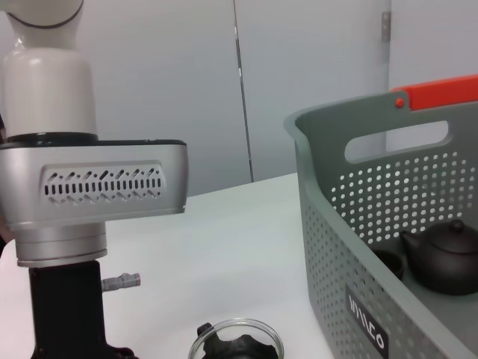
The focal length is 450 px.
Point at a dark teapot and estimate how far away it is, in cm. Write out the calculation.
Location: (441, 258)
Edge pixels: (438, 223), (438, 292)
Size in the image = 292 - 223 = 69 px
Physical size ≈ 6.8 cm
Depth = focal length * physical size / size in the image = 450 * 6.8 / 69 = 44.3 cm
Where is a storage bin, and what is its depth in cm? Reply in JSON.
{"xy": [351, 247], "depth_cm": 27.6}
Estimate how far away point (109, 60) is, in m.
0.690
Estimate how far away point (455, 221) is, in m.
0.441
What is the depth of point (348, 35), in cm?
72.5
